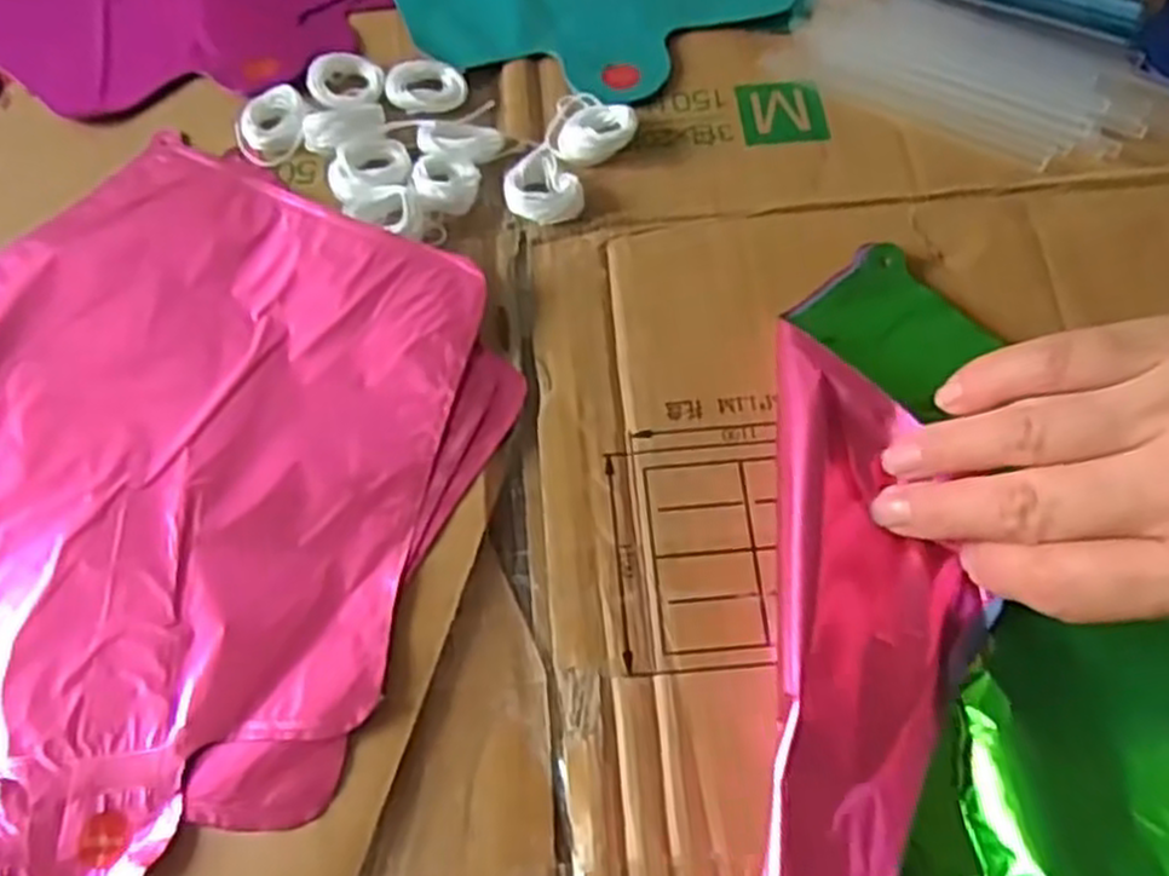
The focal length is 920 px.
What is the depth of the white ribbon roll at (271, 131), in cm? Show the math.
Endpoints: (271, 87), (271, 167)
Real size ≈ 3.2 cm
Size in pixels = 167 - 87 = 80 px
Distance = focal length · real size / size in pixels = 920 · 3.2 / 80 = 36.8 cm
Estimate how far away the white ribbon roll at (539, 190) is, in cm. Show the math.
Endpoints: (503, 186), (583, 186)
Real size ≈ 3.0 cm
Size in pixels = 583 - 503 = 80 px
Distance = focal length · real size / size in pixels = 920 · 3.0 / 80 = 34.5 cm
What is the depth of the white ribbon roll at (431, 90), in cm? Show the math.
Endpoints: (384, 88), (467, 84)
Real size ≈ 3.4 cm
Size in pixels = √((467 - 384)² + (88 - 84)²) = 83 px
Distance = focal length · real size / size in pixels = 920 · 3.4 / 83 = 37.7 cm
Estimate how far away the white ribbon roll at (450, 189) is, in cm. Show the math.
Endpoints: (410, 179), (481, 179)
Real size ≈ 2.7 cm
Size in pixels = 481 - 410 = 71 px
Distance = focal length · real size / size in pixels = 920 · 2.7 / 71 = 35.0 cm
